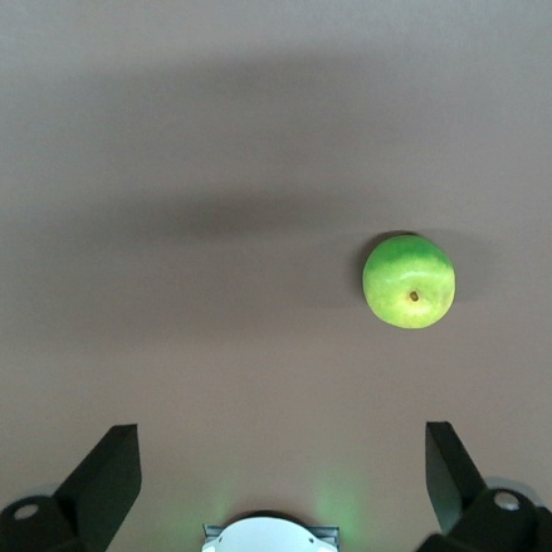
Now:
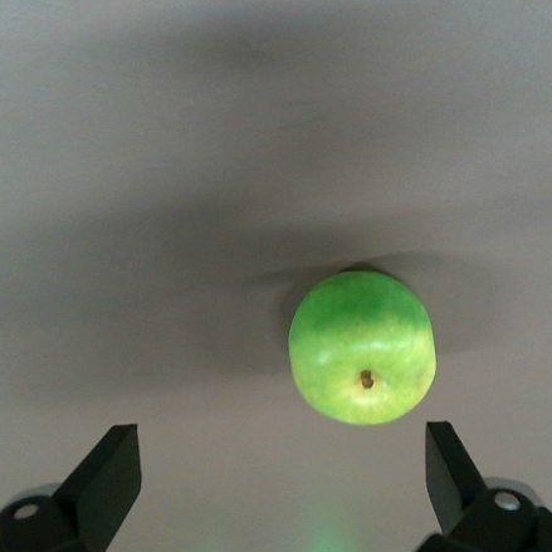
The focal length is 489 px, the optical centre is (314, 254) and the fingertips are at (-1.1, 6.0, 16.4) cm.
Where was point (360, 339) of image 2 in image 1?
[415, 269]
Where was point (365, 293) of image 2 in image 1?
[417, 243]
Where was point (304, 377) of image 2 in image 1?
[377, 291]
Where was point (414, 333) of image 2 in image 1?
[445, 270]
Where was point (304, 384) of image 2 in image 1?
[376, 295]
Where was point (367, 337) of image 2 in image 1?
[419, 268]
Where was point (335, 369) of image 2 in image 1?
[398, 284]
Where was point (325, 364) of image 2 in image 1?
[392, 282]
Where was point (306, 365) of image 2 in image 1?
[380, 282]
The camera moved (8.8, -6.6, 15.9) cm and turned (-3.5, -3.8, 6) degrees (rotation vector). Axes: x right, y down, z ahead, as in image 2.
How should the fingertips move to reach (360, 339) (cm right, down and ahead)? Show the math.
Same point in image 1: (415, 269)
Lens distortion: small
Without the rotation = (415, 269) rotated by (3.5, 3.8, -6) degrees = (449, 227)
Disparity in y = 227 - 339 = -112 px
Pixels from centre = 227 - 254 = -27 px
Depth = (focal length · move down - pixels from centre · move ahead) / disparity = (489 · (-6.6) - (-27) · 15.9) / (-112) = (-3227.4 - (-429.3)) / (-112) = -2798.1 / (-112) = 25.0 cm
Right of the camera = (x - centre x) · depth / focal length = (360 - 314) · 25.0 / 489 = 2.4 cm
Down from the camera = (y - centre y) · depth / focal length = (339 - 254) · 25.0 / 489 = 4.3 cm
From the fingertips = (right, down, depth) - fingertips = (2.4, 4.3, 25.0) - (-1.1, 6.0, 16.4) = (3.5, -1.7, 8.6) cm
Between the fingers? no
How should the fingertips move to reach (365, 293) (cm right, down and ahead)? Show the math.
Same point in image 1: (417, 243)
Lens distortion: small
Without the rotation = (417, 243) rotated by (3.5, 3.8, -6) degrees = (448, 200)
Disparity in y = 200 - 293 = -93 px
Pixels from centre = 200 - 254 = -54 px
Depth = (focal length · move down - pixels from centre · move ahead) / disparity = (489 · (-6.6) - (-54) · 15.9) / (-93) = (-3227.4 - (-858.6)) / (-93) = -2368.8 / (-93) = 25.5 cm
Right of the camera = (x - centre x) · depth / focal length = (365 - 314) · 25.5 / 489 = 2.7 cm
Down from the camera = (y - centre y) · depth / focal length = (293 - 254) · 25.5 / 489 = 2.0 cm
From the fingertips = (right, down, depth) - fingertips = (2.7, 2.0, 25.5) - (-1.1, 6.0, 16.4) = (3.8, -4.0, 9.1) cm
Between the fingers? no
